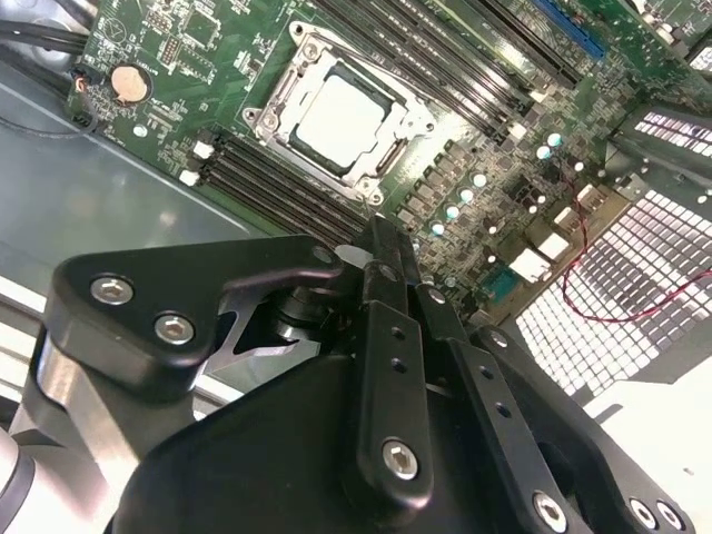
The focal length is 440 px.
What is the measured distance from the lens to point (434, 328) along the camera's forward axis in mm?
109

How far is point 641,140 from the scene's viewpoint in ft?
0.81

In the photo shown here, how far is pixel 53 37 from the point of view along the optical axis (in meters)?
0.26

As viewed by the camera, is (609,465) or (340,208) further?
(340,208)

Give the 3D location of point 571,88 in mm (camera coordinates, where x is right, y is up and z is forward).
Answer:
(126, 102, 253)

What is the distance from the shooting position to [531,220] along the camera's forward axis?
0.30 m

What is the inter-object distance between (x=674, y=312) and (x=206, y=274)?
0.21m

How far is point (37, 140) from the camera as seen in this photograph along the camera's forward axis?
0.24m

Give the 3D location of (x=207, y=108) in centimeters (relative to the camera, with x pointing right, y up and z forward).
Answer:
(-9.0, 9.5, 26.7)

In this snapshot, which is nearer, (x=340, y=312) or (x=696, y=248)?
(x=340, y=312)

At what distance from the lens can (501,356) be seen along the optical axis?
0.357 ft

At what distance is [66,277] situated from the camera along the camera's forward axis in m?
0.07

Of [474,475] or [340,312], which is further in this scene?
[340,312]

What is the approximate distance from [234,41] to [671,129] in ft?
0.80

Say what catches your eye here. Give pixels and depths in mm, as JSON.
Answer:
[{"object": "cpu", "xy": [343, 116], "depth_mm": 261}]

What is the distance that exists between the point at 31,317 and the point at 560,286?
27.3cm

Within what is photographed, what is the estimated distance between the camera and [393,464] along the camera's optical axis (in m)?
0.06

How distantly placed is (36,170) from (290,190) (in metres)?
0.14
